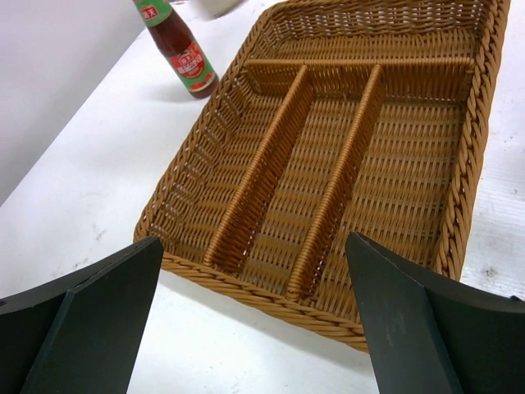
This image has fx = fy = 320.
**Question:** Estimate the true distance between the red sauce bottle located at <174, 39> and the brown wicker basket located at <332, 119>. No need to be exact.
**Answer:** Approx. 24 centimetres

